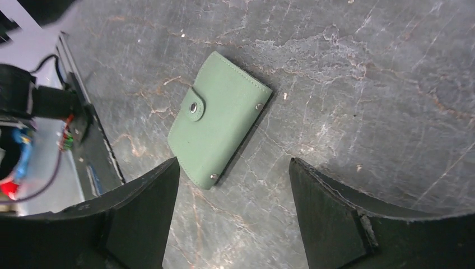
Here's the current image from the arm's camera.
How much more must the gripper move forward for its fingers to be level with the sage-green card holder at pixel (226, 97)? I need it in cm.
6.9 cm
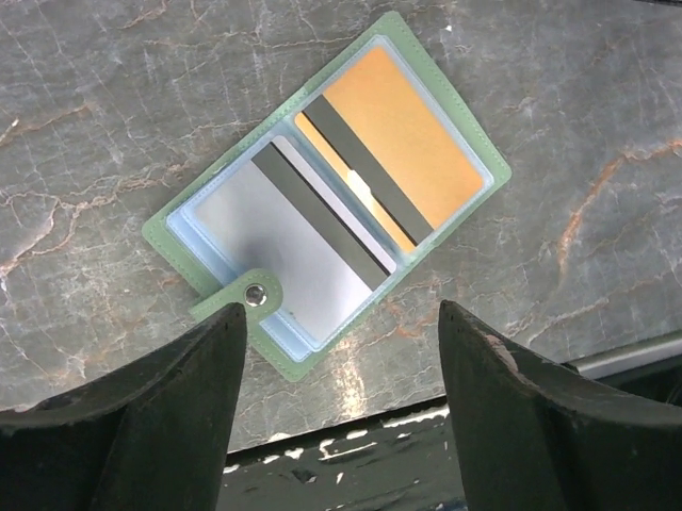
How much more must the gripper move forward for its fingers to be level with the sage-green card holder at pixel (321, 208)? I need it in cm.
7.5 cm
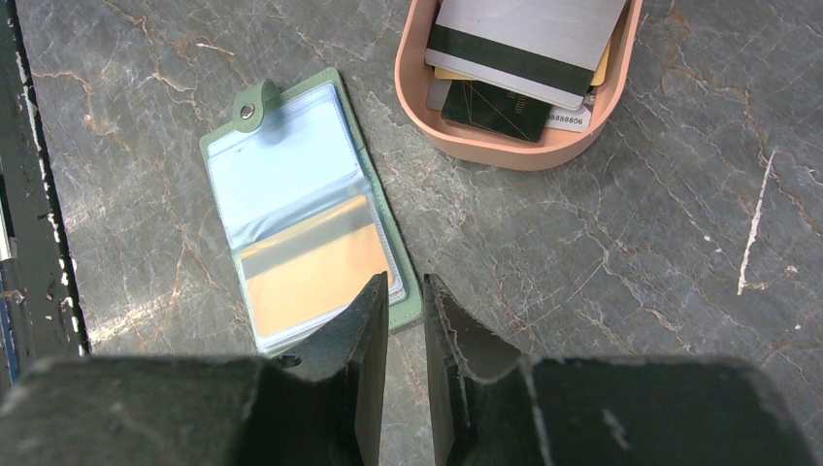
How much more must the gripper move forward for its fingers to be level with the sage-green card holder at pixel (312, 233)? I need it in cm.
6.9 cm
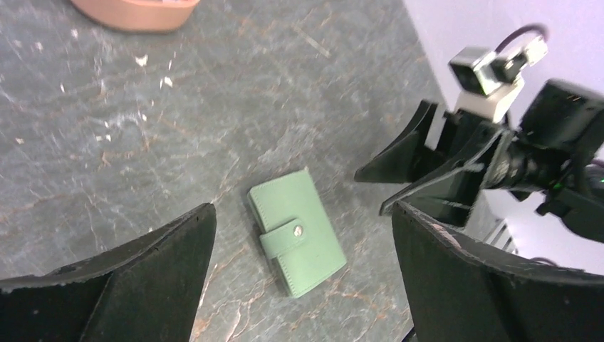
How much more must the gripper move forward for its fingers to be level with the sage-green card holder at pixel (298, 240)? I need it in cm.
4.8 cm
